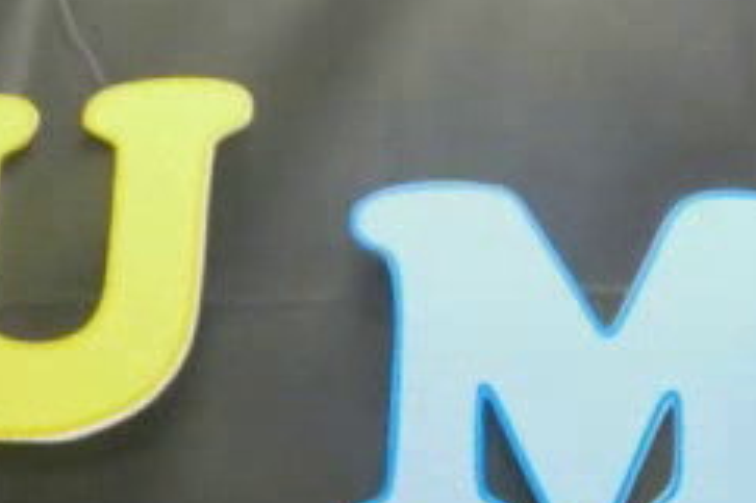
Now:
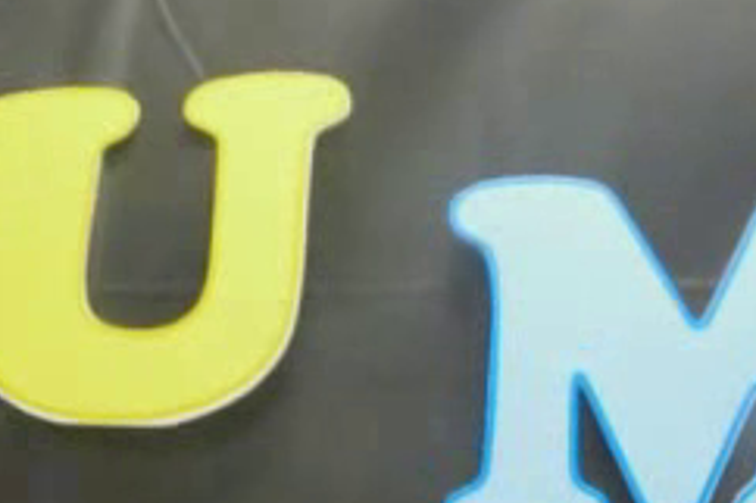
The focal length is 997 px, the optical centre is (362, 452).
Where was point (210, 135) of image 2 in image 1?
[110, 143]
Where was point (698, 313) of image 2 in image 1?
[607, 321]
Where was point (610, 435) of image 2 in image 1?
[518, 447]
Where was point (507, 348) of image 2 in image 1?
[411, 358]
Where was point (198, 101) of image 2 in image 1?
[98, 108]
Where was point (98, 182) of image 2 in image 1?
out of view
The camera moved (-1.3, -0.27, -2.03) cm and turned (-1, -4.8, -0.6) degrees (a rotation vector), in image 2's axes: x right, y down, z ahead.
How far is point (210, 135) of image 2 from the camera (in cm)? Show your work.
Match in image 1: (110, 143)
Lens distortion: too large to triangulate
Depth ≈ 81.5 cm
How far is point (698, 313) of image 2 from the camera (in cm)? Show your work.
Match in image 1: (607, 321)
Lens distortion: too large to triangulate
Depth ≈ 78.9 cm
